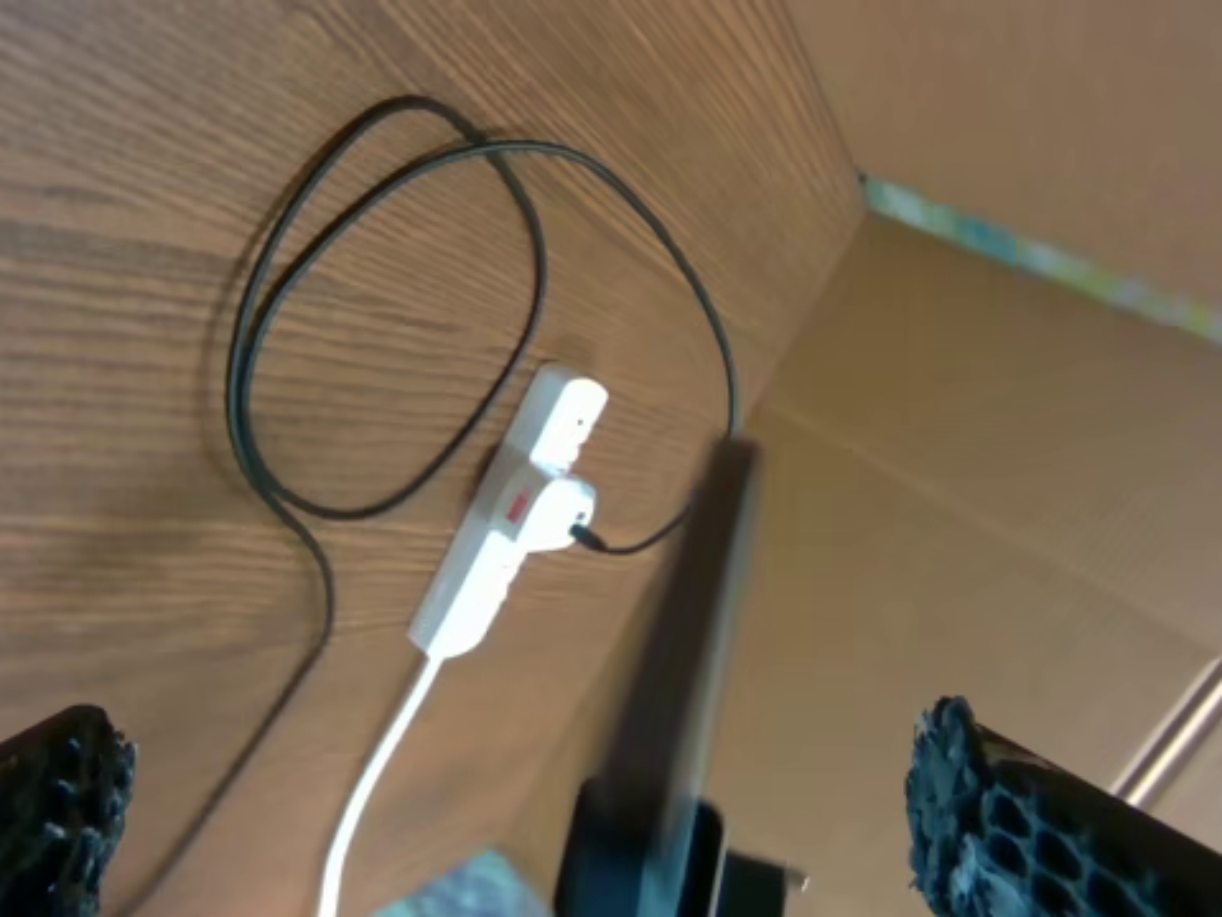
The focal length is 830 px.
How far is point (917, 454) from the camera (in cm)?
75.3
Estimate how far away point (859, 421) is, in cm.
78.1
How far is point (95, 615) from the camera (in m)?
0.345
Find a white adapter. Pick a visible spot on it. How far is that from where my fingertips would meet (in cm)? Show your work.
Where the fingertips would meet: pixel (521, 752), depth ≈ 9.5 cm
White adapter: pixel (535, 500), depth ≈ 48.5 cm
Ahead = object depth - fingertip depth = 48.5 - 9.5 = 39.0 cm
Right of the fingertips ≈ 0.5 cm
Down from the fingertips ≈ -1.0 cm
Total distance = √(ahead² + right² + down²) = √(39.0² + 0.5² + (-1.0)²) = 39.0 cm
